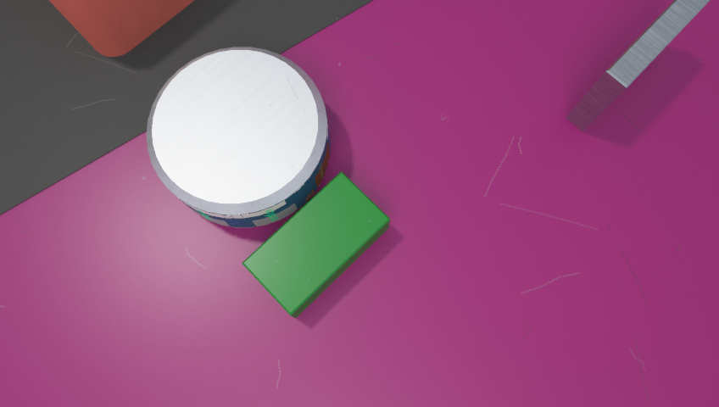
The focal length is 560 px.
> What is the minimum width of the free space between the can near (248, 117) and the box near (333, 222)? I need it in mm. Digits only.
5
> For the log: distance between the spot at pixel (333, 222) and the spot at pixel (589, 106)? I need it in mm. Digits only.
138
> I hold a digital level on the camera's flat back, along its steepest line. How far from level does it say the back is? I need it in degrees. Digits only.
15
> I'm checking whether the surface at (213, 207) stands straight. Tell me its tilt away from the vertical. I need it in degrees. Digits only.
44
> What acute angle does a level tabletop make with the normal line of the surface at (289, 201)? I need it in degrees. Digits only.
1
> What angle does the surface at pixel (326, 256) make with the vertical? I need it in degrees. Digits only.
90
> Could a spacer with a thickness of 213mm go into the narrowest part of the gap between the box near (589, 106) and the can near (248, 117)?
no
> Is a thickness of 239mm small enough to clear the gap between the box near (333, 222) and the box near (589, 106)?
no
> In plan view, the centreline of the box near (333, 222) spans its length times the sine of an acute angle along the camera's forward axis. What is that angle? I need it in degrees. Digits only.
44
